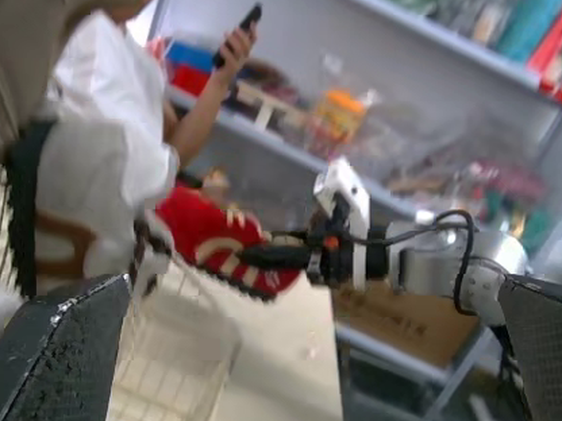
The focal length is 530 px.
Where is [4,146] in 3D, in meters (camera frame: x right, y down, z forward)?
(-0.115, -0.027, 0.219)

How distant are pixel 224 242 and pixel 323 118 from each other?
1186mm

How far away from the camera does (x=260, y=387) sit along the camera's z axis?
1.528ft

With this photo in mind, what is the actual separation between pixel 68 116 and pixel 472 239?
34.6 centimetres

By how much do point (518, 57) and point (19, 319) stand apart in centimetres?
159.0

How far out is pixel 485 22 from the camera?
146.1 centimetres

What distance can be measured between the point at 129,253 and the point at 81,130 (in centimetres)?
5.5

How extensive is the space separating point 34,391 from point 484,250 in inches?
17.50

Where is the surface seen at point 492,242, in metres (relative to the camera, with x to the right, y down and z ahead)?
(0.182, 0.028, 0.461)

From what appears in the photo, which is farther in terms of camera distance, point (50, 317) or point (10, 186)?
point (10, 186)

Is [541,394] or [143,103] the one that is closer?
[541,394]

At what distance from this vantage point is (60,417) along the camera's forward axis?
0.226 ft

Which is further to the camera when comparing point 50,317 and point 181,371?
point 181,371

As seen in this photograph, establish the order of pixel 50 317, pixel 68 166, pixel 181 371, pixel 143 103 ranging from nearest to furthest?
1. pixel 50 317
2. pixel 68 166
3. pixel 181 371
4. pixel 143 103

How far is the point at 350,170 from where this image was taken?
484 millimetres

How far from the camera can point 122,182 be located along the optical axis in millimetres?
222

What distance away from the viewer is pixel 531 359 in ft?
0.303

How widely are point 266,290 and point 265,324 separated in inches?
3.04

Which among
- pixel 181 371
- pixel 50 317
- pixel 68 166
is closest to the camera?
pixel 50 317

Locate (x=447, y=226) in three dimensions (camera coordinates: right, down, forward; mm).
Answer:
(146, 14, 472)

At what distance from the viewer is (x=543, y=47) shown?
1447 millimetres

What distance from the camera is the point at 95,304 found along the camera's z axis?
0.083 metres

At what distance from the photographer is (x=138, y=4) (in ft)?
0.791
